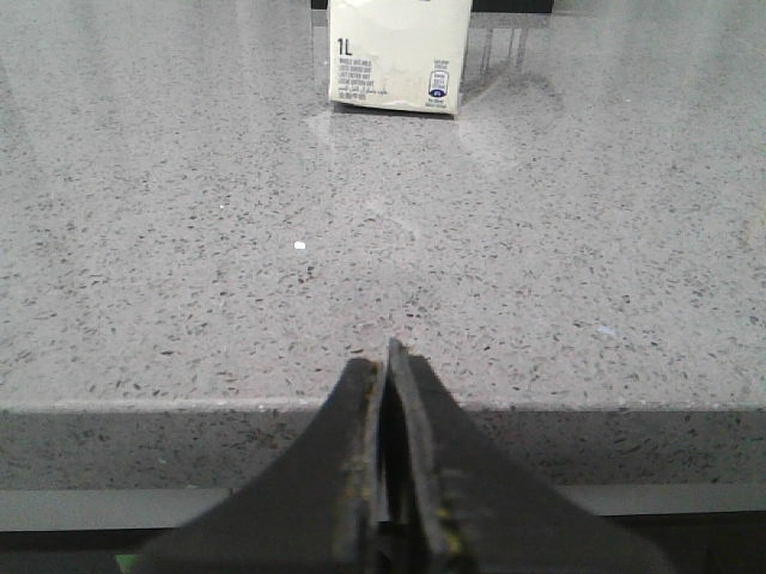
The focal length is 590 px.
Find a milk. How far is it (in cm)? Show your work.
Location: (399, 55)
Opposite edges: (330, 56), (462, 56)
Apparent span = 462 - 330 = 132 px
Real span: about 7.1 cm
Depth = focal length * real span / apparent span = 590 * 7.1 / 132 = 31.7 cm
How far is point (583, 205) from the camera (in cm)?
26.1
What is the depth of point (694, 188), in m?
0.278
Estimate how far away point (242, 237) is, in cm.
23.1
